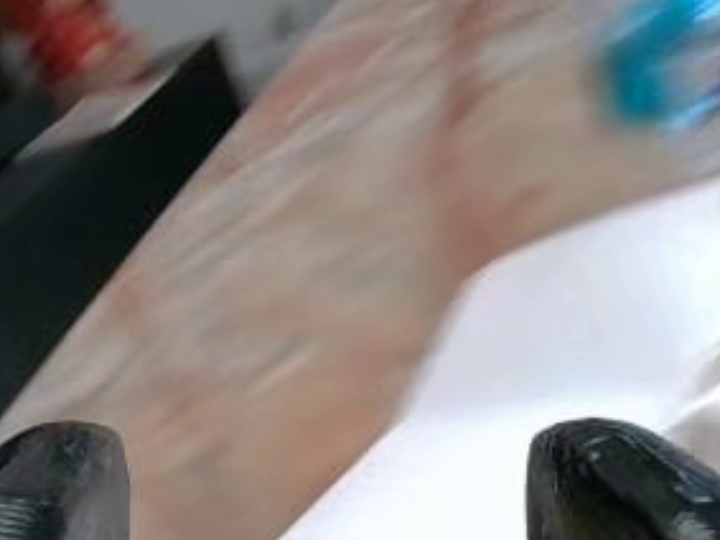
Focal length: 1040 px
shallower of the point at x=276, y=385 and the point at x=192, y=525 = point at x=192, y=525
camera-to-point at x=347, y=59 distance (centimeters) = 69
farther of the point at x=695, y=47 and the point at x=148, y=441 = point at x=148, y=441
the point at x=250, y=362-to-point at x=283, y=271 depth gap (centimeters) = 7
